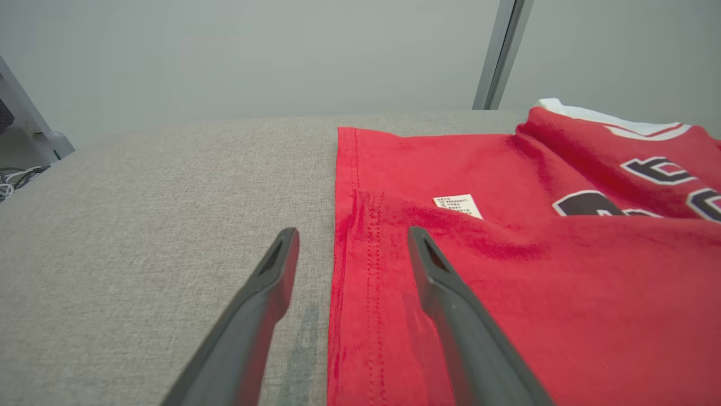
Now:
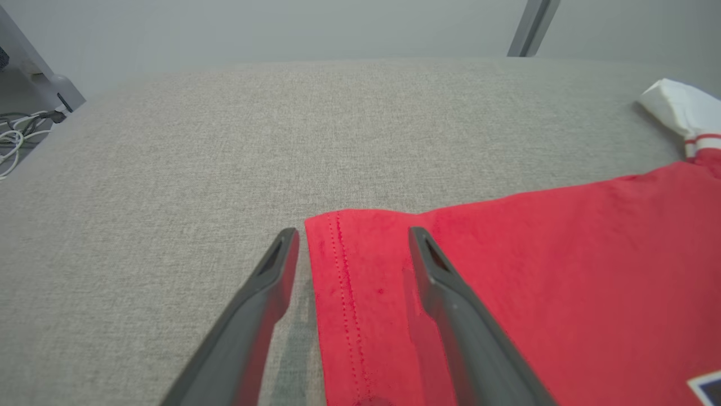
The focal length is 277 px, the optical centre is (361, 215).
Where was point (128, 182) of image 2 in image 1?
[91, 220]
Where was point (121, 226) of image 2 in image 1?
[75, 259]
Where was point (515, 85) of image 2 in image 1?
[463, 131]
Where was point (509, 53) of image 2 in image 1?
[473, 107]
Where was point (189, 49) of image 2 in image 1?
[181, 110]
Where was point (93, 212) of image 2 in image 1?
[52, 247]
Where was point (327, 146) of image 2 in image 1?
[283, 185]
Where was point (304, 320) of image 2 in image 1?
hidden
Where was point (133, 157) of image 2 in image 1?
[101, 197]
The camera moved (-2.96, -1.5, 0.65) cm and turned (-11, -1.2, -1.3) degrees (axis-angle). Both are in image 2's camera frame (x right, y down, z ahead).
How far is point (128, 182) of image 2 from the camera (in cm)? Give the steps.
Same point in image 1: (91, 220)
Lens distortion: too large to triangulate
Depth by eye ≈ 18.4 cm
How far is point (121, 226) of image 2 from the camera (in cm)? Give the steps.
Same point in image 1: (75, 259)
Lens distortion: too large to triangulate
Depth by eye ≈ 16.1 cm
